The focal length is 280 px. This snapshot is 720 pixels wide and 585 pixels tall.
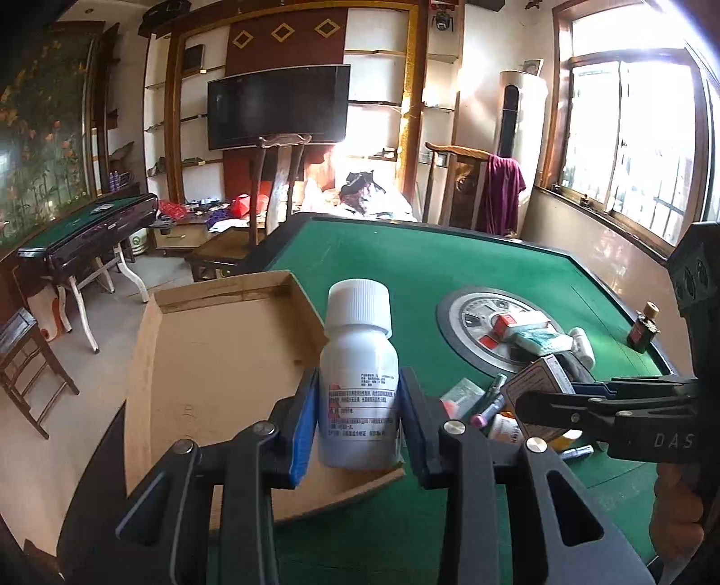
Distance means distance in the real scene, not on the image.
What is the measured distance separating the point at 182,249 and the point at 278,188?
1628 millimetres

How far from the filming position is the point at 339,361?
0.337ft

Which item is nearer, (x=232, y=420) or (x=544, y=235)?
(x=232, y=420)

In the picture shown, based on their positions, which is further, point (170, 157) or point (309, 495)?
point (170, 157)

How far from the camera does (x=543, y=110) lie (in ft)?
4.295

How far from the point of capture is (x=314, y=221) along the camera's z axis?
71.3 centimetres

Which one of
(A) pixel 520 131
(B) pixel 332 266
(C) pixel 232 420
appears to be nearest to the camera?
(C) pixel 232 420

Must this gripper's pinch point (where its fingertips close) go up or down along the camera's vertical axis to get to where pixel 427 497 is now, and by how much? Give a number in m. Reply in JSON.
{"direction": "down", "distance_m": 0.123}

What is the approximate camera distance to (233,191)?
225.0 centimetres

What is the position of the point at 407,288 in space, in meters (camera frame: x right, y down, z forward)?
(0.079, -0.024, 0.451)

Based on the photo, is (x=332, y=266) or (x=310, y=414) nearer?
(x=310, y=414)

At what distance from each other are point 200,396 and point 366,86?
2.327 meters

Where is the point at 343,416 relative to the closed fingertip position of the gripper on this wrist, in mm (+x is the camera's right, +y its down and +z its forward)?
(-5, 6, -36)

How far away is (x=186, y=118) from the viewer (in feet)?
5.898

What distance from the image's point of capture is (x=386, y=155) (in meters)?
2.007

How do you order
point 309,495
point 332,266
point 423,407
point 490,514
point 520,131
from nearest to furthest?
1. point 490,514
2. point 423,407
3. point 309,495
4. point 332,266
5. point 520,131

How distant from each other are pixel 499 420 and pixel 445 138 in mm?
2195

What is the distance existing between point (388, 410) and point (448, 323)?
30.2cm

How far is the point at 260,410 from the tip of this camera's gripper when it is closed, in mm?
150

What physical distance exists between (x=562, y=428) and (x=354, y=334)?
0.117 meters

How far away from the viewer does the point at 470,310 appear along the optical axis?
0.404m

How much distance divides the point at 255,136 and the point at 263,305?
2.154m

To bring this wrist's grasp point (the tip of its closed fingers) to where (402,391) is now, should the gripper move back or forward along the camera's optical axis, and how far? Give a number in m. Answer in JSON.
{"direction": "back", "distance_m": 0.029}

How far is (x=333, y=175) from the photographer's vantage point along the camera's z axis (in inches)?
83.82

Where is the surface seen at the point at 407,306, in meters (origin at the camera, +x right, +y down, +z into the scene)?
(0.072, 0.006, 0.406)

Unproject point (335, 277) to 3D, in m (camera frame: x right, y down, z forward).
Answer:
(-0.040, -0.043, 0.465)

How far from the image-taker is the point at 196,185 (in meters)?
2.218
